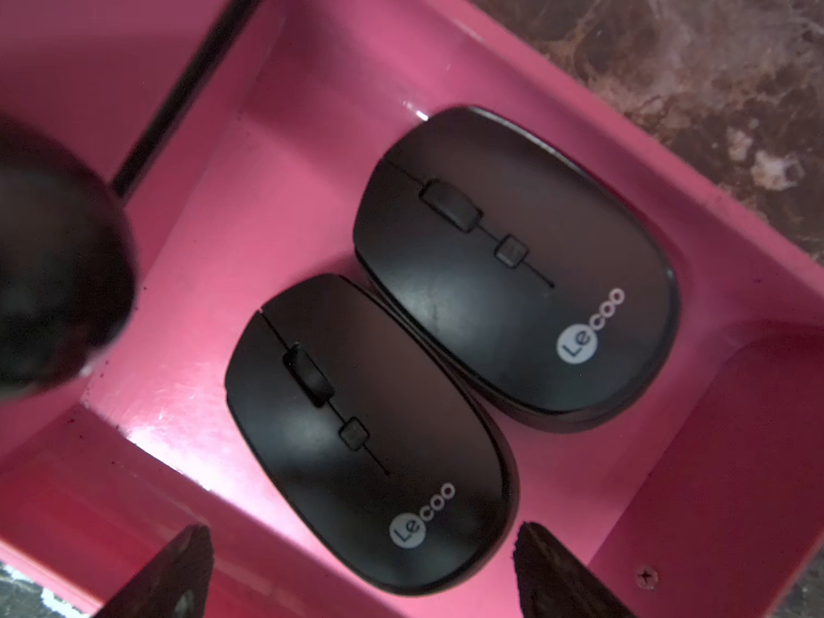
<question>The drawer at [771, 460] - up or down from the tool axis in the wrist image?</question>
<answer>up</answer>
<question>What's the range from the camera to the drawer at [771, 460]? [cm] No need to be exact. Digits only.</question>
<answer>10</answer>
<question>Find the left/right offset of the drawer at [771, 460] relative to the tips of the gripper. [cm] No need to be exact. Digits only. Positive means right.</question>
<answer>11</answer>
